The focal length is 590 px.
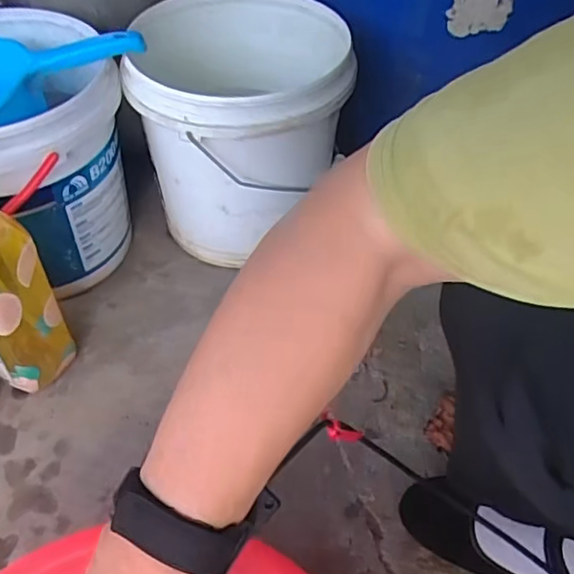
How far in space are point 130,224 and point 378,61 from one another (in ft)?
1.307

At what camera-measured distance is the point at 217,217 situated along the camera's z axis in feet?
2.403

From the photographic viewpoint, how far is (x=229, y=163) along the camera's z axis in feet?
2.129

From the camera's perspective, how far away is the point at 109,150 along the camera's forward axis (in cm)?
68.5

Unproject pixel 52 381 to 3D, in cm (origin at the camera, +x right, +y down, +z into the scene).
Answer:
(-27.0, 10.9, 67.4)

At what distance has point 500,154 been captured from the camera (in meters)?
0.210

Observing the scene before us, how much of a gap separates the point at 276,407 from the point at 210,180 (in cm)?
44.4

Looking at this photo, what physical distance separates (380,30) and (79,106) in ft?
1.168

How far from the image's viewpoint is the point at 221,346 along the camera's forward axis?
0.268 m

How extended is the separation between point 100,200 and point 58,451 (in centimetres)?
29.3

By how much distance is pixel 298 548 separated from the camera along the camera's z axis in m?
0.574

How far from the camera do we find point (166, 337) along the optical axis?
0.734 metres

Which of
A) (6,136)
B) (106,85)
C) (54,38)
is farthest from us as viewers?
(54,38)

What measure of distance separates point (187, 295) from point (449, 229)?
0.585m

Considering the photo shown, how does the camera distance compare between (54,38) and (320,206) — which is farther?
(54,38)

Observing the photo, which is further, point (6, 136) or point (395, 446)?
point (395, 446)

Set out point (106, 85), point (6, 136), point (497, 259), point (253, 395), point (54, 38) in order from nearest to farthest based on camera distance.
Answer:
1. point (497, 259)
2. point (253, 395)
3. point (6, 136)
4. point (106, 85)
5. point (54, 38)

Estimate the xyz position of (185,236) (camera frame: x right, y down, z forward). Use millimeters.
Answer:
(-136, -67, 792)

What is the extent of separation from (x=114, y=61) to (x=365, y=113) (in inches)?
13.27

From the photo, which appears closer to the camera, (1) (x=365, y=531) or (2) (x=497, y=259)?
(2) (x=497, y=259)

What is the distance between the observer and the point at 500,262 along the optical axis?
0.226m

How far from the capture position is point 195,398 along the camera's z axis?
27.0cm

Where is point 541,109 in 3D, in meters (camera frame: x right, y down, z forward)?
(0.087, -0.060, 0.207)
